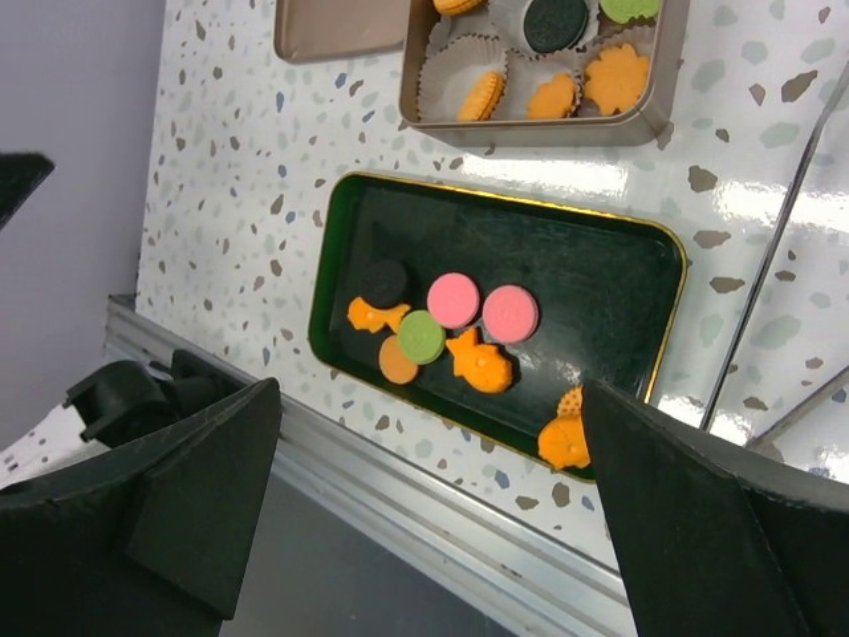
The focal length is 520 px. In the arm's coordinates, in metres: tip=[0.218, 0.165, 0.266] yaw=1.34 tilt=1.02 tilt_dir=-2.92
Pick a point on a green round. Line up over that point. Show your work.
Green round: at (419, 332)
Where the gripper would land: (644, 352)
Error right in the image: about -0.178 m
Error up in the image: about 0.013 m
Image right, in the arm's axes = (cos(yaw), sin(yaw)) = (cos(1.34), sin(1.34)) = (0.229, 0.973)
Image up, in the arm's axes = (-sin(yaw), cos(yaw)) = (-0.973, 0.229)
Move = error right * image right + error up * image up = -0.178 * (0.229, 0.973) + 0.013 * (-0.973, 0.229) = (-0.053, -0.170) m
Goal = tip + move = (0.218, 0.165) + (-0.053, -0.170) = (0.165, -0.005) m
Length of the move = sqrt((-0.053)^2 + (-0.170)^2) = 0.178 m
Lined up already (within 0.02 m)? 0.178 >= 0.02, so no
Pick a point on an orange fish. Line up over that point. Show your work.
Orange fish: at (479, 361)
Where the gripper would land: (644, 352)
Error right in the image: about -0.119 m
Error up in the image: about -0.009 m
Image right, in the arm's axes = (cos(yaw), sin(yaw)) = (cos(1.34), sin(1.34)) = (0.229, 0.973)
Image up, in the arm's axes = (-sin(yaw), cos(yaw)) = (-0.973, 0.229)
Move = error right * image right + error up * image up = -0.119 * (0.229, 0.973) + (-0.009) * (-0.973, 0.229) = (-0.018, -0.118) m
Goal = tip + move = (0.218, 0.165) + (-0.018, -0.118) = (0.200, 0.047) m
Length of the move = sqrt((-0.018)^2 + (-0.118)^2) = 0.119 m
Lined up already (within 0.02 m)? 0.119 >= 0.02, so no
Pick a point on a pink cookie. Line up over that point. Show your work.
Pink cookie: at (511, 312)
Where the gripper would land: (644, 352)
Error right in the image: about -0.095 m
Error up in the image: about 0.028 m
Image right, in the arm's axes = (cos(yaw), sin(yaw)) = (cos(1.34), sin(1.34)) = (0.229, 0.973)
Image up, in the arm's axes = (-sin(yaw), cos(yaw)) = (-0.973, 0.229)
Move = error right * image right + error up * image up = -0.095 * (0.229, 0.973) + 0.028 * (-0.973, 0.229) = (-0.049, -0.086) m
Goal = tip + move = (0.218, 0.165) + (-0.049, -0.086) = (0.169, 0.079) m
Length of the move = sqrt((-0.049)^2 + (-0.086)^2) = 0.099 m
Lined up already (within 0.02 m)? 0.099 >= 0.02, so no
